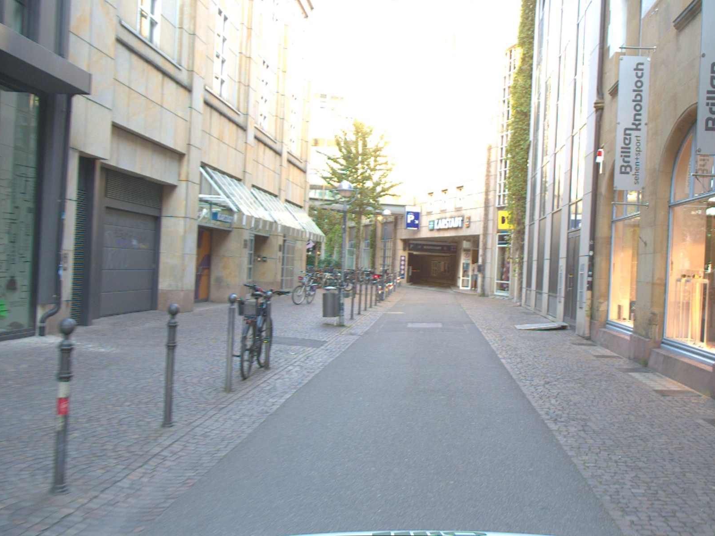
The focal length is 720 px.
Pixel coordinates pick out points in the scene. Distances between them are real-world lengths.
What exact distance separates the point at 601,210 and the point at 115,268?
10.9m

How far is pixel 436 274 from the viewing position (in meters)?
59.2

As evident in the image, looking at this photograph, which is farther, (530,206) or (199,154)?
(530,206)

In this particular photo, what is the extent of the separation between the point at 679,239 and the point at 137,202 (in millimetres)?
11892

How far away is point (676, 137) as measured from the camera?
10843 millimetres

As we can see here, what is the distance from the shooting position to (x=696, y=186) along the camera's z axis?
10354 millimetres

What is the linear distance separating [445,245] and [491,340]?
38.3 m

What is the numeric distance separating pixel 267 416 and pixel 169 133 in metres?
11.5

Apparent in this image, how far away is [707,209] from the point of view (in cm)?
1127

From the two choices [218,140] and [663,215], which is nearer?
[663,215]

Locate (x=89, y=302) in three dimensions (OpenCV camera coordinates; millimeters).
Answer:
(-5176, 626, 14215)

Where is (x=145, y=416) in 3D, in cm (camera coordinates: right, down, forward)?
(-202, 136, 699)

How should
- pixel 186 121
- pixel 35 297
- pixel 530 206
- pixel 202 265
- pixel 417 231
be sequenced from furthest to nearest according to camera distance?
pixel 417 231
pixel 530 206
pixel 202 265
pixel 186 121
pixel 35 297

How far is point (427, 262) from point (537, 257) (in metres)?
36.4

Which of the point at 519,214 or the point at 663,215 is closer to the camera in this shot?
the point at 663,215

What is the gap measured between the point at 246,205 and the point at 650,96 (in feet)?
41.1

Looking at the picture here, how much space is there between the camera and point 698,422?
286 inches

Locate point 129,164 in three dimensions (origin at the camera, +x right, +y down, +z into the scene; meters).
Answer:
(-4.90, -2.14, 15.77)

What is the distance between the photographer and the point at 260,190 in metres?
26.3

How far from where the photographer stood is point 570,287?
59.1ft

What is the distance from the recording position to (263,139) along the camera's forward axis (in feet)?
86.5

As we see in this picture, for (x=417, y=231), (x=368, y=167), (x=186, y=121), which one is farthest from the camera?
(x=417, y=231)

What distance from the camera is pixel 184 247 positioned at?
1873 centimetres
